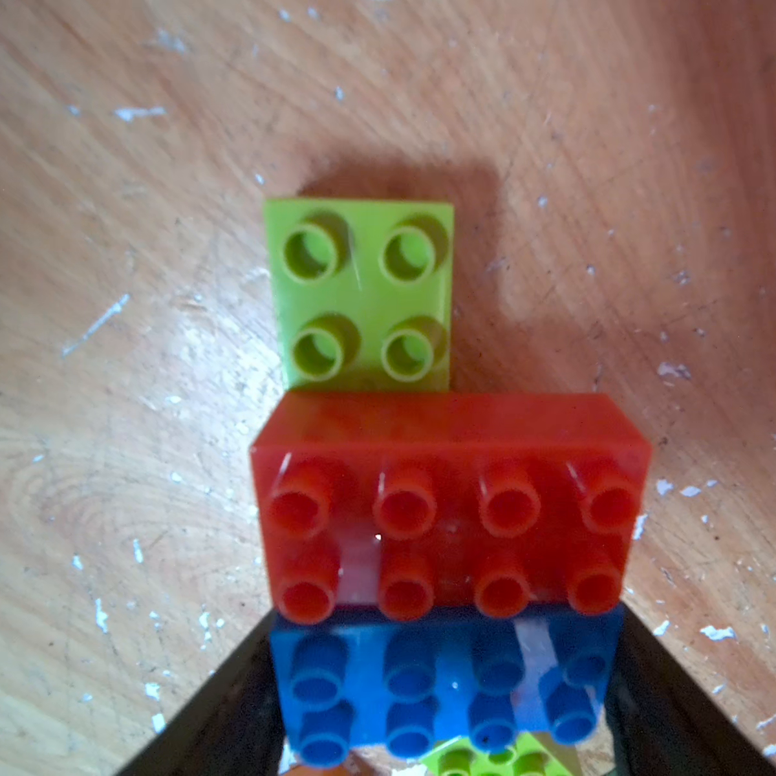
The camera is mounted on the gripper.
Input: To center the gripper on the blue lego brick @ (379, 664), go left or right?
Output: Left.
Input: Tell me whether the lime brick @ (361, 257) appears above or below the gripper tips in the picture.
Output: Above.
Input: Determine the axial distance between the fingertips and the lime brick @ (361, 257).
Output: 0.013 m.
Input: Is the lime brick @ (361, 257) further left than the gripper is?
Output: Yes.
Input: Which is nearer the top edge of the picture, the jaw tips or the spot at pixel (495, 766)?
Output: The jaw tips.
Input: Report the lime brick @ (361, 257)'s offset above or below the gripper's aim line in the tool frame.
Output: 0.072 m up.
